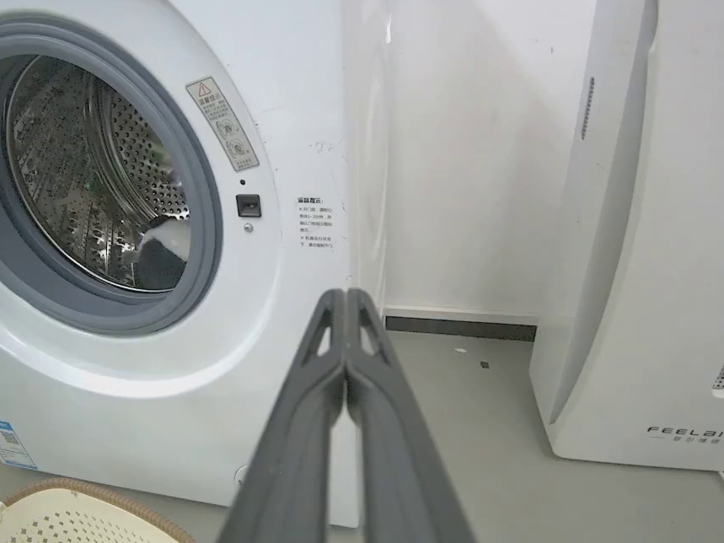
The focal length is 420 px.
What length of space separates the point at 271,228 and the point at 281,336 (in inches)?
4.42

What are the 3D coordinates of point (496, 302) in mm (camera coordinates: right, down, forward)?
(302, 70, 952)

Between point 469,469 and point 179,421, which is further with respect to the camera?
point 469,469

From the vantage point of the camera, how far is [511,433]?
0.746 meters

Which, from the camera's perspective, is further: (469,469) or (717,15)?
(469,469)

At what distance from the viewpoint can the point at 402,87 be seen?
78.8 centimetres

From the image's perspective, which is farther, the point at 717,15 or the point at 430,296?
the point at 430,296

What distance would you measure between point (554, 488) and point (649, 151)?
504 millimetres

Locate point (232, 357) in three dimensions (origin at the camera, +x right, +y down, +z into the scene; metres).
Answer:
(-0.147, 0.097, 0.459)

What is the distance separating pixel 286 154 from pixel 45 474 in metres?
0.717

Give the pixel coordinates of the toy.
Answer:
(163,252)

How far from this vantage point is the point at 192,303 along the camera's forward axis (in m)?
0.447

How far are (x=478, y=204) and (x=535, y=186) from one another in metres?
0.110

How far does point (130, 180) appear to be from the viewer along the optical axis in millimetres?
650

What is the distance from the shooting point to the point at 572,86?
0.743m

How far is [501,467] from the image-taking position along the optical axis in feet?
2.241

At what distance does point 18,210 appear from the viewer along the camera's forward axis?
0.511 meters

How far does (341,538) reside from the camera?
0.562 meters
